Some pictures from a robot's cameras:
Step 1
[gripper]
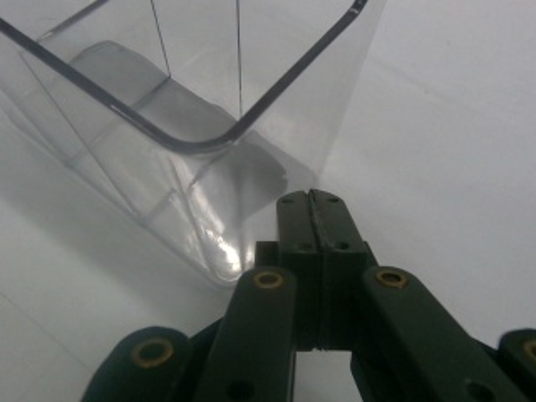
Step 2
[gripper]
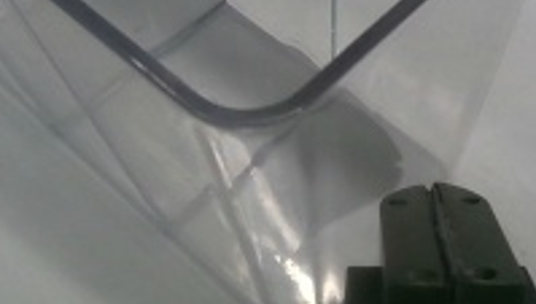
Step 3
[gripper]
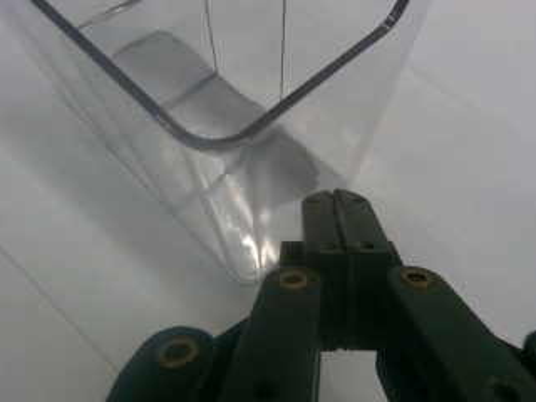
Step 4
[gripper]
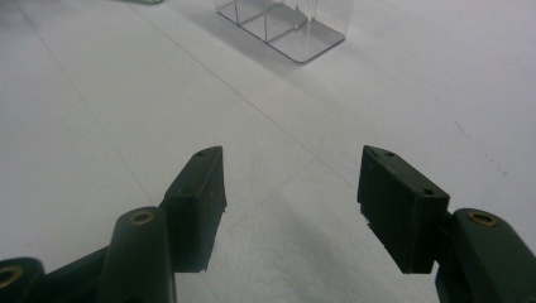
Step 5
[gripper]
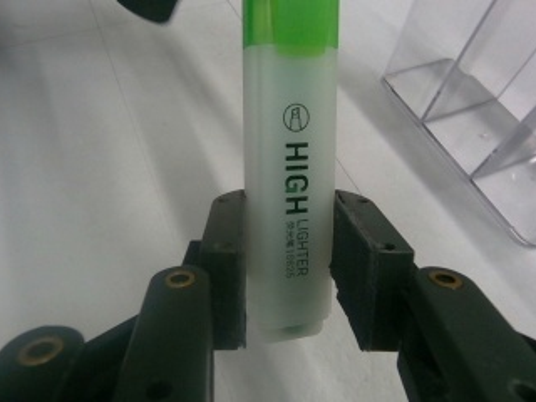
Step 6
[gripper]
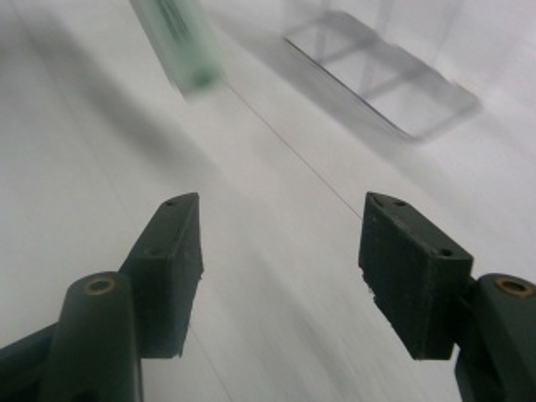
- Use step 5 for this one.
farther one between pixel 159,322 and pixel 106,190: pixel 106,190
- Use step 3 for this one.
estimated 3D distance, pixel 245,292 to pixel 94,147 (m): 0.089
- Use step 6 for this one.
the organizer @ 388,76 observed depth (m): 0.233
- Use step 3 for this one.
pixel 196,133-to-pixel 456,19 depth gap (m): 0.035
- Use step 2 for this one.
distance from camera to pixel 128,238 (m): 0.145
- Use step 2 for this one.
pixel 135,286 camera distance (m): 0.138
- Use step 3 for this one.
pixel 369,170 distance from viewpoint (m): 0.150
